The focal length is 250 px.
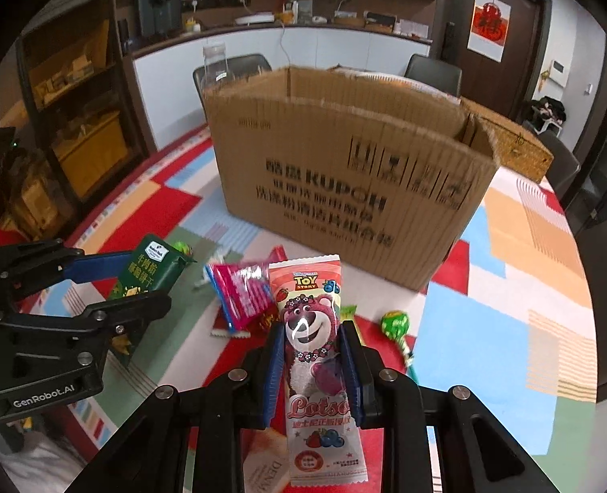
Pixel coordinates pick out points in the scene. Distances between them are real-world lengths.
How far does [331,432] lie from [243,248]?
0.671ft

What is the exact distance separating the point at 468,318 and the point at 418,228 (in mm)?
125

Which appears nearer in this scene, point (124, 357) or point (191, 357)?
point (124, 357)

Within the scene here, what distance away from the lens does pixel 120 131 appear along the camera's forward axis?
0.783 m

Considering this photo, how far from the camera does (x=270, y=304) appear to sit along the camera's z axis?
0.647ft

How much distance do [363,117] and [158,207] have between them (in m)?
0.300

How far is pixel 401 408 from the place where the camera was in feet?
0.181

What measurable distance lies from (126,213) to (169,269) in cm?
26.8

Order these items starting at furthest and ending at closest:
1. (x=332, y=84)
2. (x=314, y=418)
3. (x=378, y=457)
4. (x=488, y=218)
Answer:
(x=488, y=218)
(x=332, y=84)
(x=378, y=457)
(x=314, y=418)

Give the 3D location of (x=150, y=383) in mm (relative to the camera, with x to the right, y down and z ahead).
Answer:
(-138, 119, 165)

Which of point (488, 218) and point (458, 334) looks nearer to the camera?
point (458, 334)

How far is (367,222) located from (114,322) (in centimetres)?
18.0

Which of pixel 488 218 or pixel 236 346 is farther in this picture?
pixel 488 218

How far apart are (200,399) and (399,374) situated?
0.222 feet

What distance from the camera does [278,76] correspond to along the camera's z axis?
0.810ft

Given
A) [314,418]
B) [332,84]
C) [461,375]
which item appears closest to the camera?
[314,418]

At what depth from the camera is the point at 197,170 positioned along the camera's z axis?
361 millimetres

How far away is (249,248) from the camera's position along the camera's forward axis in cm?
25.9

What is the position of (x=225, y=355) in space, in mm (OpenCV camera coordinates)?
(-67, 91, 188)

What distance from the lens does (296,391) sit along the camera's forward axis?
9.7 centimetres

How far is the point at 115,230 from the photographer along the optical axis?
11.09 inches

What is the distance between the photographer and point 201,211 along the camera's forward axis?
0.298 meters

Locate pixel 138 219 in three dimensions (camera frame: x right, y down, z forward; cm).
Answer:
(-23.2, -4.1, 29.3)
